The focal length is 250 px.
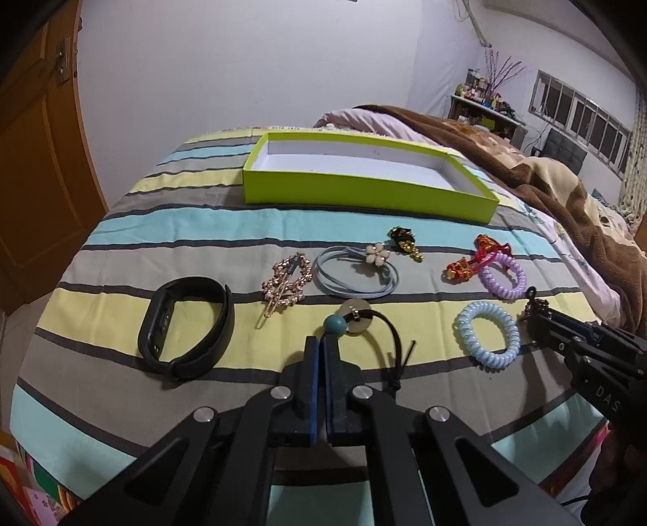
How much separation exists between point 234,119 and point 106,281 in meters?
1.220

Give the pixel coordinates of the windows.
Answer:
(578, 117)

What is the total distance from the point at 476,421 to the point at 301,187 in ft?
0.718

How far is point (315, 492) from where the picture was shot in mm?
78

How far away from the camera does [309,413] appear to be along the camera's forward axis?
7.1cm

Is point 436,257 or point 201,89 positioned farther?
point 201,89

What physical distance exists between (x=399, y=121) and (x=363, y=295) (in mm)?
710

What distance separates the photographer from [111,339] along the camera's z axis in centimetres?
11.4

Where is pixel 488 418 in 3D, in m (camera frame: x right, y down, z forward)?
(0.096, 0.080, 0.100)

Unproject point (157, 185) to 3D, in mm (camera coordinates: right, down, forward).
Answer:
(-203, -115, 246)

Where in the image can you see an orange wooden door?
(37,162)

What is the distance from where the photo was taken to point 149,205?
21.5cm

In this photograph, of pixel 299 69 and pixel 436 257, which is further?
pixel 299 69

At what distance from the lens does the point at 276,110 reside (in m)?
1.103

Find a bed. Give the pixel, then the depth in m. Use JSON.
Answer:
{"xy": [170, 227], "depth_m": 0.192}

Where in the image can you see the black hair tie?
[376, 324]

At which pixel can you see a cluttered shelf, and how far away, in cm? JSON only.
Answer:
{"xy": [489, 101], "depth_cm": 153.2}

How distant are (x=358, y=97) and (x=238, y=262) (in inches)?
64.12

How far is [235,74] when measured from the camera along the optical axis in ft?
2.774

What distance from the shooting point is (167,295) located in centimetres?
13.1

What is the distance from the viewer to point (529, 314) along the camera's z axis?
0.138m
